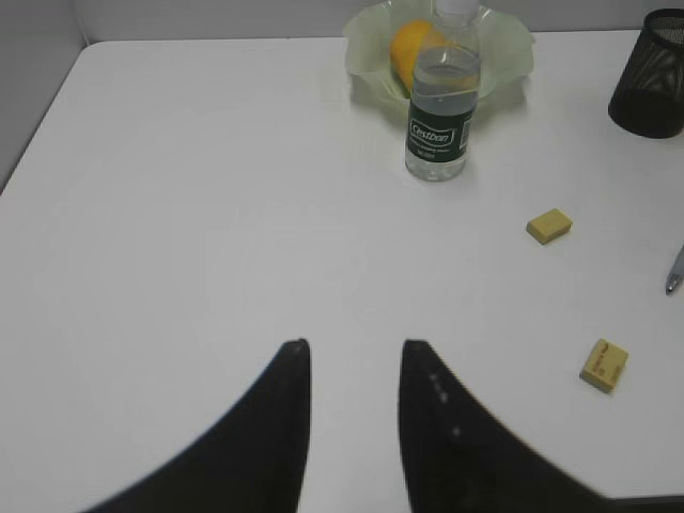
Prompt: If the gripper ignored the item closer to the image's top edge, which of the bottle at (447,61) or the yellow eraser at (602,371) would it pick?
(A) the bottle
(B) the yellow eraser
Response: (B)

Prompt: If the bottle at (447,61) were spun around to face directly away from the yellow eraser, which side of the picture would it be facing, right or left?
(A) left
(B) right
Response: (A)

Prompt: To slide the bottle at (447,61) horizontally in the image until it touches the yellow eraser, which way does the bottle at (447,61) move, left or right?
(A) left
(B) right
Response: (B)

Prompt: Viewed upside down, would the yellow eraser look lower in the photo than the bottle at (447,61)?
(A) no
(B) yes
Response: (A)

